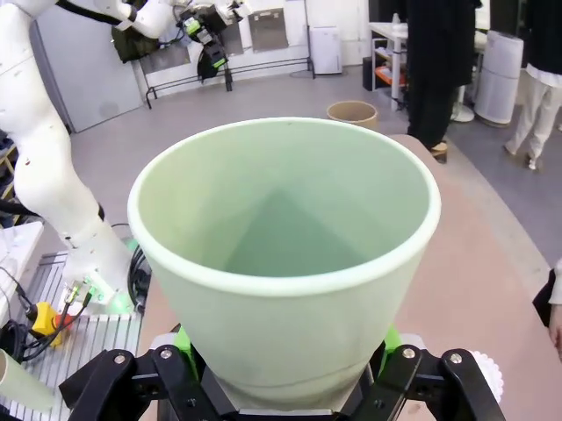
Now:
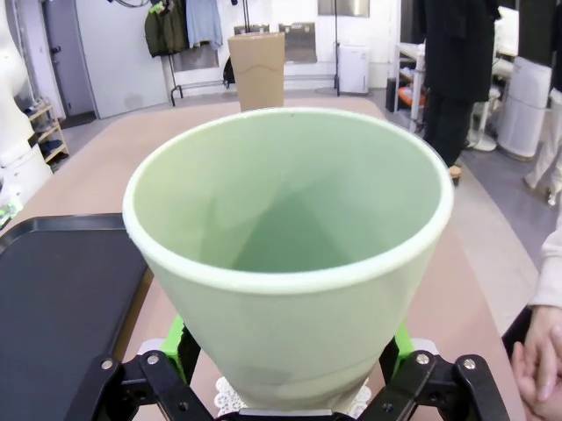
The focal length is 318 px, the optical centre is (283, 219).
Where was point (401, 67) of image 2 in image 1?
[376, 46]
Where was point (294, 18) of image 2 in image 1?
[262, 6]
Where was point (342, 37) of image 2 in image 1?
[311, 19]
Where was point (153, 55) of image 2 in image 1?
[124, 61]
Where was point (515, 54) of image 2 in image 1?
[487, 28]
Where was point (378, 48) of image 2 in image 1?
[347, 26]
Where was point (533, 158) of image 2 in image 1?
[510, 125]
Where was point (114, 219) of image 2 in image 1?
hidden
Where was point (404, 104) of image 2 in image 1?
[382, 83]
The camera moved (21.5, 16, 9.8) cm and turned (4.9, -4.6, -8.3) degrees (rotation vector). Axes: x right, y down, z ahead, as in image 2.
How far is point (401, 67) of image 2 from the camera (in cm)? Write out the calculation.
Same point in image 1: (376, 46)
Lens distortion: too large to triangulate
Depth by eye ≈ 271.6 cm
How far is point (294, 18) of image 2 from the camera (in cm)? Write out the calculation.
Same point in image 1: (262, 6)
Lens distortion: too large to triangulate
Depth by eye ≈ 316.0 cm
